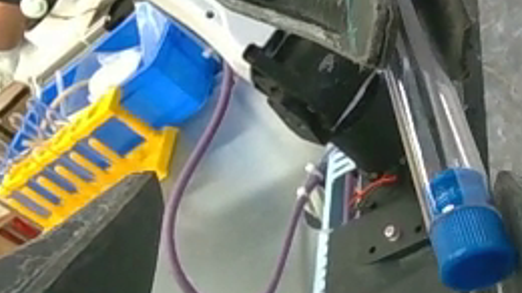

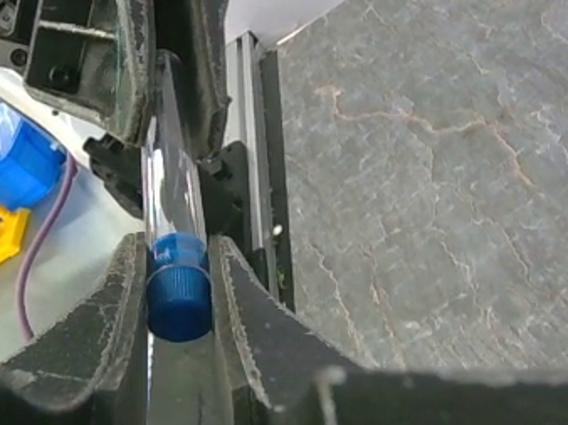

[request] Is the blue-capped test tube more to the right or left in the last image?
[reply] Left
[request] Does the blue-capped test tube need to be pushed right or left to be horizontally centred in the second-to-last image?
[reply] Left
